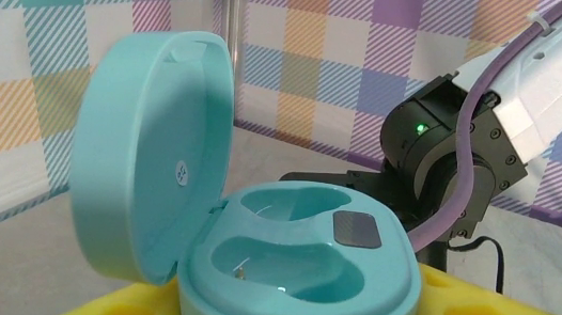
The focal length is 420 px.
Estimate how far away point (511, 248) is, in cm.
59.0
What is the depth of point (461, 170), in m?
0.223
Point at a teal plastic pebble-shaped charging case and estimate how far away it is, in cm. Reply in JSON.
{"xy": [299, 283], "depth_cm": 7.1}
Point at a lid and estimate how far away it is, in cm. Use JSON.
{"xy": [150, 154], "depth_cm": 7.2}
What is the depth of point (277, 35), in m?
0.874
